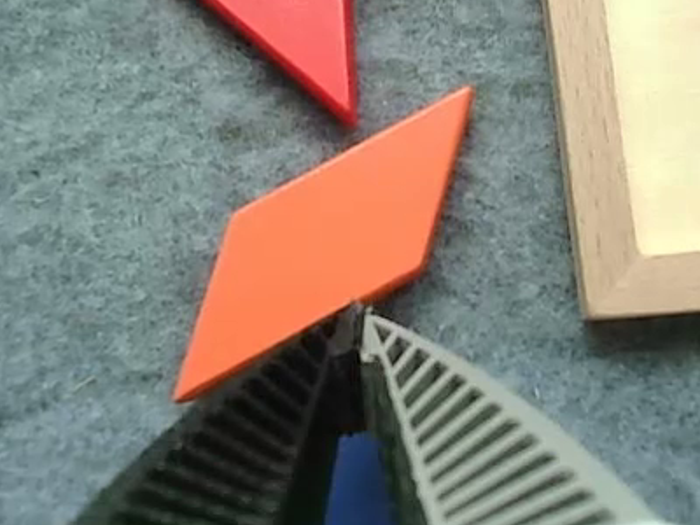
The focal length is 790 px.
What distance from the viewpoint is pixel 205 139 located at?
0.506ft

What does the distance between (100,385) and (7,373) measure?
0.059ft

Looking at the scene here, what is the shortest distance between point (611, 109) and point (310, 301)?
63mm

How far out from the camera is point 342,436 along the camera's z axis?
0.124m

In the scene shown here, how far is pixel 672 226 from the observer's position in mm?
132

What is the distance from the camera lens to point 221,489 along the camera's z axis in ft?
0.304

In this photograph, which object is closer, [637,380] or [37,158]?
[637,380]

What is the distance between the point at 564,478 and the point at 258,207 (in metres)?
0.076

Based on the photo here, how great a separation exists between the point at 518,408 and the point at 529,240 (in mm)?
51

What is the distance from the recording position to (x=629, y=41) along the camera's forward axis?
0.141 metres

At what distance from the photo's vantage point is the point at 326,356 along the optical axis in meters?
0.119

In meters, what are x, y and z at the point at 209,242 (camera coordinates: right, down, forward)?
(-0.026, -0.004, 0.151)

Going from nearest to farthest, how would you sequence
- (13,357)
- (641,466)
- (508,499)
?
1. (508,499)
2. (641,466)
3. (13,357)

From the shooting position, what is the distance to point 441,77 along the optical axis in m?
0.148

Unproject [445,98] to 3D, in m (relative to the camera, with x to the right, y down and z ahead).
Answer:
(0.017, -0.029, 0.140)

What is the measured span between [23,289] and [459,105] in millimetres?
89

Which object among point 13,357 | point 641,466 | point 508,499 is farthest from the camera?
point 13,357

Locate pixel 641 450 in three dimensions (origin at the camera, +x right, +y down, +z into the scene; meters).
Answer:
(0.049, 0.032, 0.133)

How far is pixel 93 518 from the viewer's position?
87mm

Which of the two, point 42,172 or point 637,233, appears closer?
point 637,233

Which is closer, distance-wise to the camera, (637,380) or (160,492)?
(160,492)

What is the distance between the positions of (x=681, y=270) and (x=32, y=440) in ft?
0.389

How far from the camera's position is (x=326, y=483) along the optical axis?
0.376 ft
